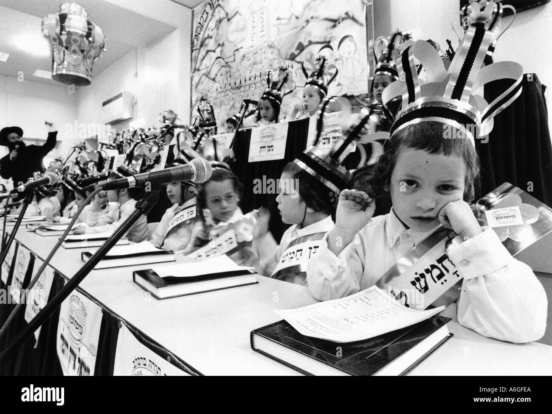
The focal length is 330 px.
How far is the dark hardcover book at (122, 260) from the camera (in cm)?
134.4
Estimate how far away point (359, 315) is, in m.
0.594
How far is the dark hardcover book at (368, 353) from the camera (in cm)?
49.9
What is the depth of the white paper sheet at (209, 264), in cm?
104.9
